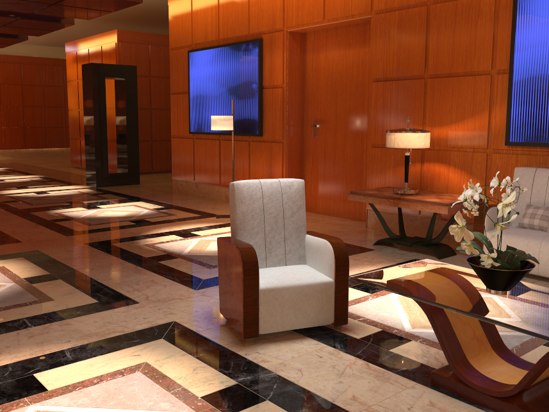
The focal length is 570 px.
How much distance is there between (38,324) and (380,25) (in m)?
5.08

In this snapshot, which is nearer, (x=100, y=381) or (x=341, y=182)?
(x=100, y=381)

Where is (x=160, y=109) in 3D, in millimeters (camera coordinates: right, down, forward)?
(-2918, -2460, 14442)

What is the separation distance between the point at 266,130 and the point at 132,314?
498 cm

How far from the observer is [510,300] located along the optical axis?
2863 millimetres

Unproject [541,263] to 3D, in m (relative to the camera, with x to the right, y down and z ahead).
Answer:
(2.27, 0.48, 4.87)

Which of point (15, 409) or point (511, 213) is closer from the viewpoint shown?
point (15, 409)

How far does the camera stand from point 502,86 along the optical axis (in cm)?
574

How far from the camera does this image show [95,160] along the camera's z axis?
37.5 feet

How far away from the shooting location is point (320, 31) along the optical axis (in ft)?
26.4

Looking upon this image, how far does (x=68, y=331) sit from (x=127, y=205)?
5.62m

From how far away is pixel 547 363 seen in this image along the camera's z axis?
2570 millimetres

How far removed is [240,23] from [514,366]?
7081 millimetres

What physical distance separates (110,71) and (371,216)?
681 cm

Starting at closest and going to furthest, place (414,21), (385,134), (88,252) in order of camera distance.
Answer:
(88,252) < (414,21) < (385,134)

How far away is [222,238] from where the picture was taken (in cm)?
390

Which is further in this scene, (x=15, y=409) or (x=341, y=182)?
(x=341, y=182)

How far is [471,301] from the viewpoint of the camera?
2.84m

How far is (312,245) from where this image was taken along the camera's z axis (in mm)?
3941

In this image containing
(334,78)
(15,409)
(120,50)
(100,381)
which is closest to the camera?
(15,409)

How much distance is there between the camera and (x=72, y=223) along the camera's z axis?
7582 millimetres

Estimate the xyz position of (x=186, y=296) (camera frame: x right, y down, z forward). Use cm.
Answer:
(-69, 71, 446)

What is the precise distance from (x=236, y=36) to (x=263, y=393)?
23.1 feet
